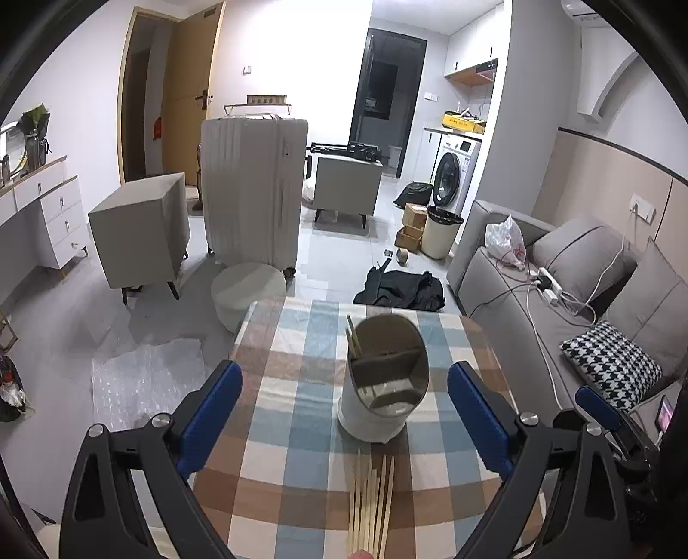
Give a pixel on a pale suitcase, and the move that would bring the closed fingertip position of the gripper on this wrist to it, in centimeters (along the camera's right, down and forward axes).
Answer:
(253, 193), offset (-31.9, -39.3, 73.1)

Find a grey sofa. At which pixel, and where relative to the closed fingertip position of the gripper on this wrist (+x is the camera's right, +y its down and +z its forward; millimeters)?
(537, 309), offset (672, 21, 607)

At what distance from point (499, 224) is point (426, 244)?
2.197 feet

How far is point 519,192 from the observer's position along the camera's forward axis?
143.1cm

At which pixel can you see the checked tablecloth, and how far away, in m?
[292, 413], 0.390 m

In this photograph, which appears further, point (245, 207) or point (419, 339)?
point (245, 207)

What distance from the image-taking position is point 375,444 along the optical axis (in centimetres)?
36.4

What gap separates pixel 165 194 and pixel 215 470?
2.990 feet

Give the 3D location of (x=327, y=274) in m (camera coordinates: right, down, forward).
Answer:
(-0.079, -0.097, 1.338)

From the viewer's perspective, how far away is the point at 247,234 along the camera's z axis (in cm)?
94.5

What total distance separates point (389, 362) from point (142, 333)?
0.984 metres

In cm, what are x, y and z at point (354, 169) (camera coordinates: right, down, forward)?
(6.8, -79.9, 157.3)

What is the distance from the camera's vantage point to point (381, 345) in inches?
13.47

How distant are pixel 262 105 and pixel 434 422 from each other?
264.8 cm

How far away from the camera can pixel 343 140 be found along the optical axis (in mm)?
2456

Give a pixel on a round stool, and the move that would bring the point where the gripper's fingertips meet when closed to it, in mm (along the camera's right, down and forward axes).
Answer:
[247, 288], offset (-327, -52, 739)

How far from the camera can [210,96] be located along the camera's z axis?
1723 millimetres

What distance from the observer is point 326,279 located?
4.285ft

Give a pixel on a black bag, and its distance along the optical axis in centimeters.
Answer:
[400,290], 116.2 centimeters

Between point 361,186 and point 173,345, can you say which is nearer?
point 173,345

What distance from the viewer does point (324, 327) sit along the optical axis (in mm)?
557

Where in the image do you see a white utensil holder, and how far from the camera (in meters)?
(370, 416), 0.310 meters

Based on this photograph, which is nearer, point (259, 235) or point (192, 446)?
point (192, 446)
